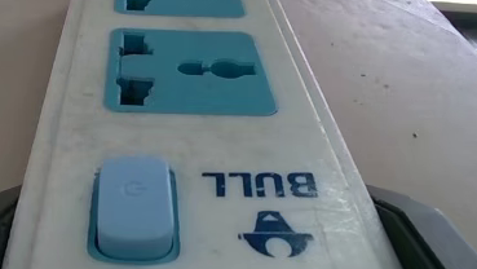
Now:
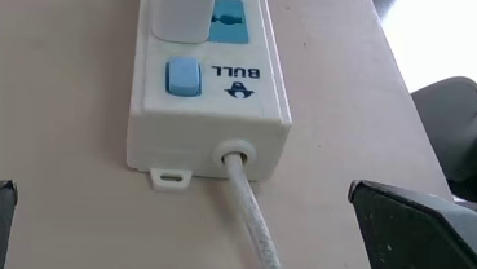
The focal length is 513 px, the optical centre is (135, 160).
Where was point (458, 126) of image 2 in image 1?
out of view
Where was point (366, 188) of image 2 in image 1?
on the gripper
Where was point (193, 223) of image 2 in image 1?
out of view
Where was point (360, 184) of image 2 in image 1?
on the gripper
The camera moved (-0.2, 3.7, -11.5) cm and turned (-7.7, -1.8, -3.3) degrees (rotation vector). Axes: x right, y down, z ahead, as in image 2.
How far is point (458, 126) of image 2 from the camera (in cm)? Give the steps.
Match in image 1: out of view, so can't triangulate
Estimated depth ≈ 38.6 cm
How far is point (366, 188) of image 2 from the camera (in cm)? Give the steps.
Match in image 1: it moves with the camera, so can't triangulate
Estimated depth ≈ 9.9 cm
